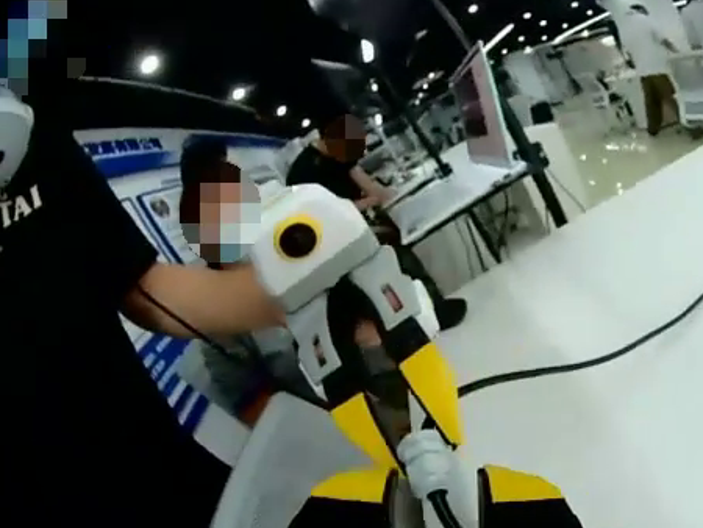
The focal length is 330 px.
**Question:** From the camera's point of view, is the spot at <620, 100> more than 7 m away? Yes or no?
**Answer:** No.

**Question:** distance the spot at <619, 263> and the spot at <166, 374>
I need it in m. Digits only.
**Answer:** 1.61

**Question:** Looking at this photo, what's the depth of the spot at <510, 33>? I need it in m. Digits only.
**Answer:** 4.16

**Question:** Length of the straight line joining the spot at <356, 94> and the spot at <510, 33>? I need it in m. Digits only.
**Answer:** 4.99

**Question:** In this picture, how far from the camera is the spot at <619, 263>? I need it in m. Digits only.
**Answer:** 0.36

